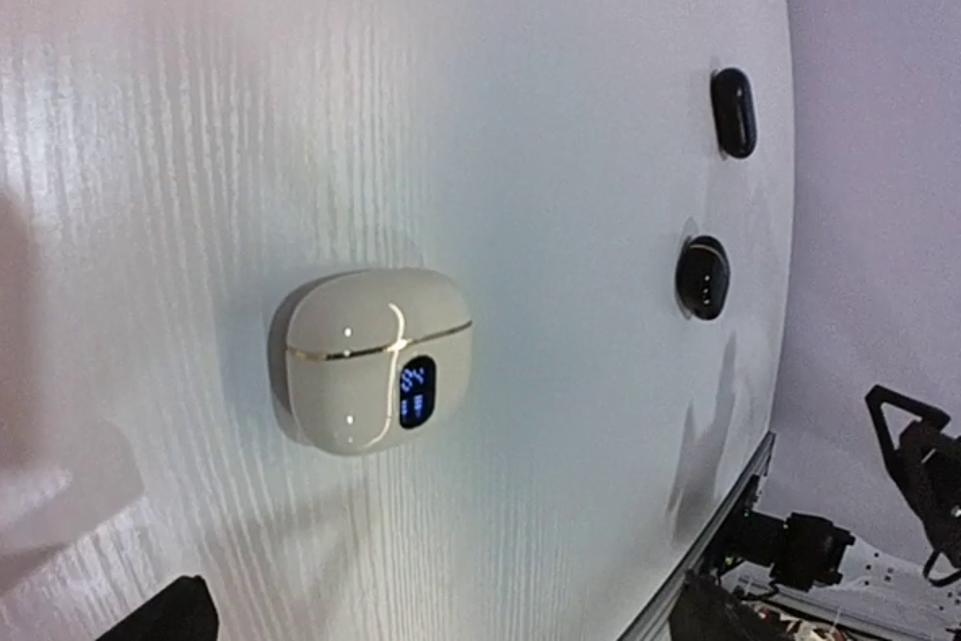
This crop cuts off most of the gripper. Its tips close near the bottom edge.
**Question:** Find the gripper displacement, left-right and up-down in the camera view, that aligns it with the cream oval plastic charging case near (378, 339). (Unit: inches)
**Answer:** left by 0.6, up by 1.2

